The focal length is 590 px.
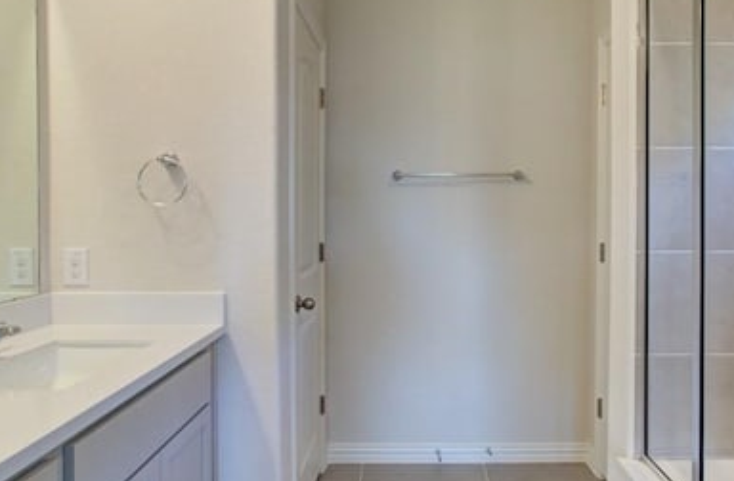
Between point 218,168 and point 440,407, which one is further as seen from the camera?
point 440,407

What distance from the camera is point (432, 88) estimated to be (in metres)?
2.88

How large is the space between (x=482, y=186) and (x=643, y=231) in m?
1.23

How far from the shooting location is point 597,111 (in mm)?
2752

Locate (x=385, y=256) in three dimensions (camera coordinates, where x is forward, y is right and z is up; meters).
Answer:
(2.94, 0.10, -0.08)

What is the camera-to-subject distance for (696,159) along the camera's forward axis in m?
1.63

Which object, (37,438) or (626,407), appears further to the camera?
(626,407)

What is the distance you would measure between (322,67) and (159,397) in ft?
5.65

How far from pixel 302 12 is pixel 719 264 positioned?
67.2 inches

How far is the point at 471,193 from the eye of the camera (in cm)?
290

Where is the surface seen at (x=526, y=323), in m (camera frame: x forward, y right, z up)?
(2.91, 0.81, -0.42)

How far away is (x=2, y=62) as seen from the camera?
1752mm

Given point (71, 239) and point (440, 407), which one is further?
point (440, 407)

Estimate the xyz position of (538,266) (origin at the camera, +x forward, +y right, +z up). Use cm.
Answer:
(289, 87, -13)

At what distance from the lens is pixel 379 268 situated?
2947 millimetres

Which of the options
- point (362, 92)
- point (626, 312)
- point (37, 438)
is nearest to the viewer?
point (37, 438)

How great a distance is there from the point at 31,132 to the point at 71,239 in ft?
1.13

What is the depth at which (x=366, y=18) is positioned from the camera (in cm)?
288

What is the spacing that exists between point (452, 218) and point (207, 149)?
54.9 inches

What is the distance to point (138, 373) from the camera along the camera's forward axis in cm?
136

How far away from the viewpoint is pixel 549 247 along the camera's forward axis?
113 inches

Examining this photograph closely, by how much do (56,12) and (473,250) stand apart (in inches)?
77.8

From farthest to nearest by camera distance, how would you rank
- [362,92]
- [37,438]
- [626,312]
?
1. [362,92]
2. [626,312]
3. [37,438]
